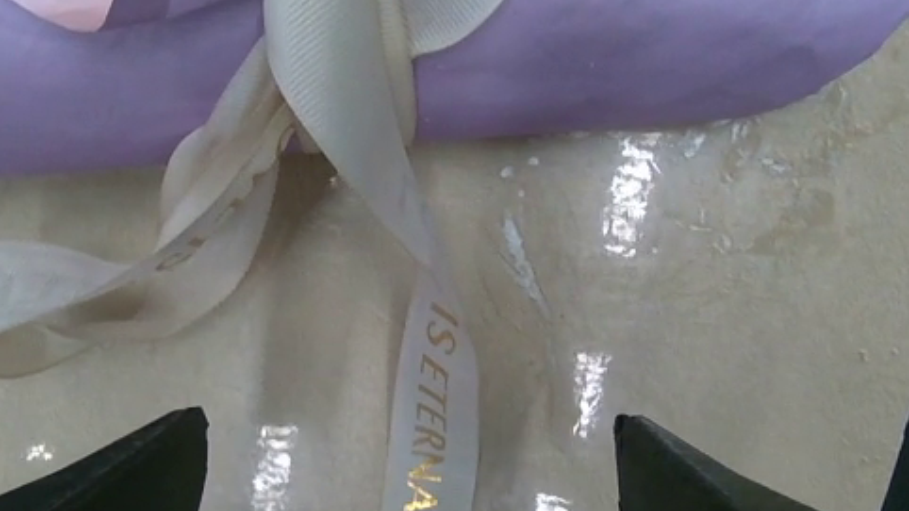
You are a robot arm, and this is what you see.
Pushed sideways the short way to the frame's border, which border does the lilac paper cone at <657, 10> hit, right or left?
Right
After a quarter turn to the left, which edge would the lilac paper cone at <657, 10> be closer to, the bottom or top?
Top
